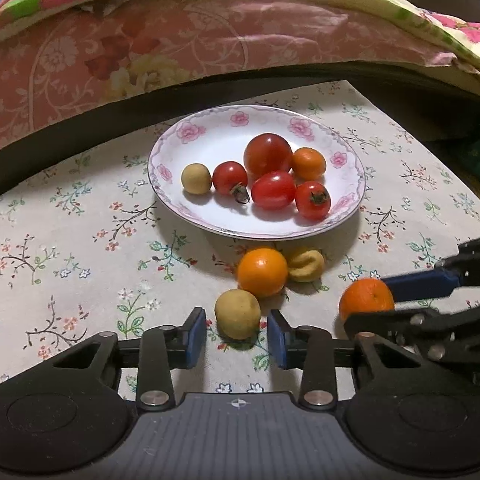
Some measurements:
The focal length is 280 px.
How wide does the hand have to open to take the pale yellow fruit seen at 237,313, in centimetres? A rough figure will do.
3 cm.

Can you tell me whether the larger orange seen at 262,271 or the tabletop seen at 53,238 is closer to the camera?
The larger orange.

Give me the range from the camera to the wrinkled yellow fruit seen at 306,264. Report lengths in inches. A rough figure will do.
7 in.

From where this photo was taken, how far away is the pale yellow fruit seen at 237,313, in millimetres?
154 mm.

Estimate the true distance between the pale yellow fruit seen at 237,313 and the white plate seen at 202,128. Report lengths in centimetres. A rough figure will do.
20 cm.

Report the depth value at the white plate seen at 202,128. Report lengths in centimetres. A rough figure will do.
26 cm.

